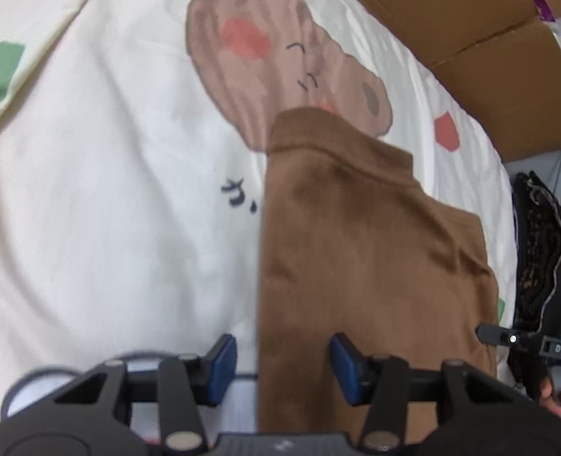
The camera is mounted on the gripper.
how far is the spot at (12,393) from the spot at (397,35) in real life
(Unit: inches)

21.9

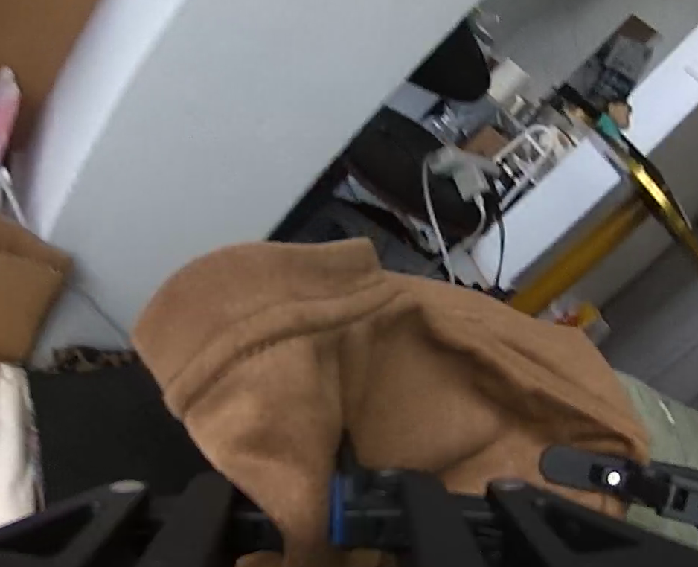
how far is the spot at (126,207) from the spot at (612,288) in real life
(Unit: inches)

106.1

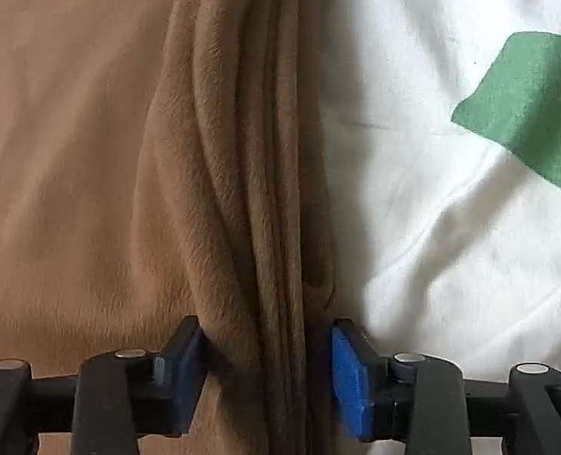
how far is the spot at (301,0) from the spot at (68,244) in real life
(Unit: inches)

5.0

